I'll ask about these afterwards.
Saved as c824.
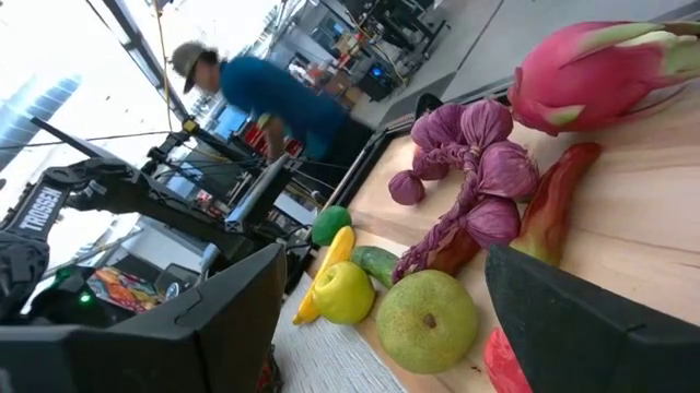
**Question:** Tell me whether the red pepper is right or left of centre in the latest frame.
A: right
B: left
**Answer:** A

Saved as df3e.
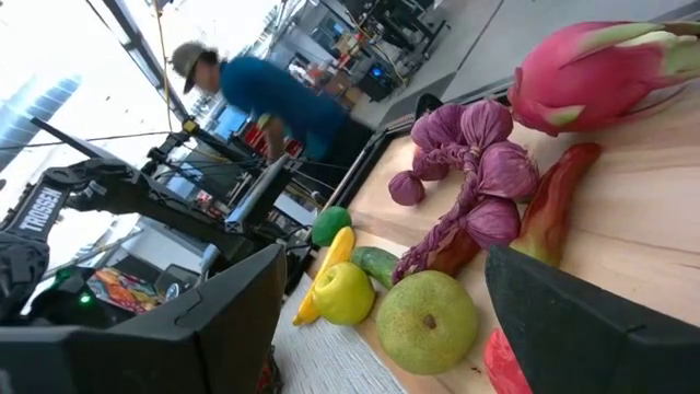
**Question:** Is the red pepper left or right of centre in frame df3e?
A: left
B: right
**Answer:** B

